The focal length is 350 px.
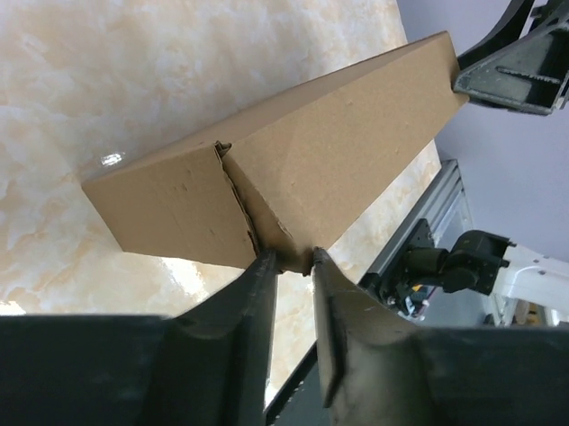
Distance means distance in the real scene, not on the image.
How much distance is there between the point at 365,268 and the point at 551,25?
0.352 metres

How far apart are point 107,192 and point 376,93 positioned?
18.1 cm

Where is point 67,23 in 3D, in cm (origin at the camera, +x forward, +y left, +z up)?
(25.6, 15.8, 13.8)

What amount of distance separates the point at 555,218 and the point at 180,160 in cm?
82.4

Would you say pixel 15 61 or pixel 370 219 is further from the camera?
pixel 370 219

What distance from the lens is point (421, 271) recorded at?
548 mm

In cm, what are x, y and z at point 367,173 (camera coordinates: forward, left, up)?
(18.3, -4.4, 2.1)

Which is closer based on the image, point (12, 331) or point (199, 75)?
point (12, 331)

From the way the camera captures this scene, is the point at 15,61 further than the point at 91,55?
No

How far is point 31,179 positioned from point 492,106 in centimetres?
37.2

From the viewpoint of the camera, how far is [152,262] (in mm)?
297

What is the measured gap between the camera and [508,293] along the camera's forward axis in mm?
469

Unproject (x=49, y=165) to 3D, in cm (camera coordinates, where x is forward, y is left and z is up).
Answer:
(24.7, 16.4, 3.3)

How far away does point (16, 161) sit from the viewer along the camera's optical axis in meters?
0.234

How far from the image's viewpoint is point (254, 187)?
0.440ft

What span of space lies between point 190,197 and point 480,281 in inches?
18.28

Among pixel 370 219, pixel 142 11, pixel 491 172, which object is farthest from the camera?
pixel 491 172

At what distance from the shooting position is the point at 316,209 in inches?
6.03

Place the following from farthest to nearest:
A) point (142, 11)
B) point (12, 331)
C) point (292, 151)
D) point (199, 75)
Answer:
point (199, 75) > point (142, 11) > point (292, 151) > point (12, 331)

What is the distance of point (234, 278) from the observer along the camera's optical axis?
0.356ft

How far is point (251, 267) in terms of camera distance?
0.405 ft

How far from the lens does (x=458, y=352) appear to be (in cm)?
4.1

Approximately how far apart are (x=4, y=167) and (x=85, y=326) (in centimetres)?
25.3
